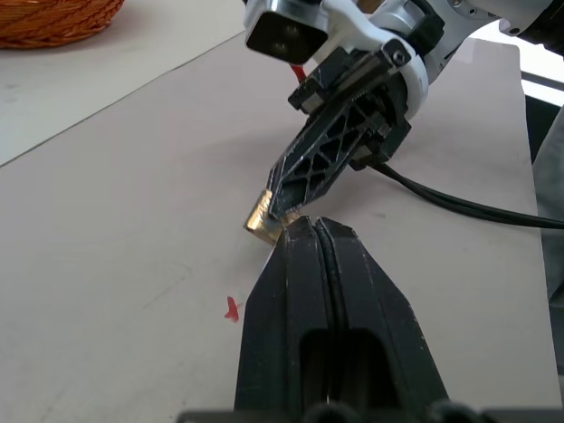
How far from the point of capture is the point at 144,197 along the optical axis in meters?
0.246

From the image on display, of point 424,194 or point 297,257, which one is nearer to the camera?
point 297,257

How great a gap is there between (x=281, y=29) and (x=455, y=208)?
0.554 feet

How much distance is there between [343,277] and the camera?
68 mm

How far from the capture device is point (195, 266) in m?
0.207

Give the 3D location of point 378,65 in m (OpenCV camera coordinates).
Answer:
(0.045, -0.067, 0.164)

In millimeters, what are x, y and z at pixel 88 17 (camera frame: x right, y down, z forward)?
(-227, -228, 417)

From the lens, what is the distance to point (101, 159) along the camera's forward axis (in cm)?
27.3

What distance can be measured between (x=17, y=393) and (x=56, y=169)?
162mm

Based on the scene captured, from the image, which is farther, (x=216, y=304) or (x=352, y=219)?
(x=352, y=219)

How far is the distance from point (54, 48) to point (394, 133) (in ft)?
1.390

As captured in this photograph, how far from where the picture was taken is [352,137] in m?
0.187

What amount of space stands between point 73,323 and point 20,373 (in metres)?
0.028

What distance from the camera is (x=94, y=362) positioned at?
0.165 meters

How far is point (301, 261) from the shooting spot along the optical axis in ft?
0.235

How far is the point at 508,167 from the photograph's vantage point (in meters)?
0.301

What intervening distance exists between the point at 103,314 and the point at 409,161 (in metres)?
0.244

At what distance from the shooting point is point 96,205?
0.238 metres

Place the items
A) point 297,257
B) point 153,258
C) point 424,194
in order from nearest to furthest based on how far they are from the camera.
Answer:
1. point 297,257
2. point 153,258
3. point 424,194

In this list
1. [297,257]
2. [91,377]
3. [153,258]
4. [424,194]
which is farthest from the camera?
[424,194]

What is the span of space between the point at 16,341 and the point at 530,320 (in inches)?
10.47

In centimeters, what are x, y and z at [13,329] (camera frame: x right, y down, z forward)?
(-13.2, 5.8, 17.4)

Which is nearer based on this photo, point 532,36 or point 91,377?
point 91,377
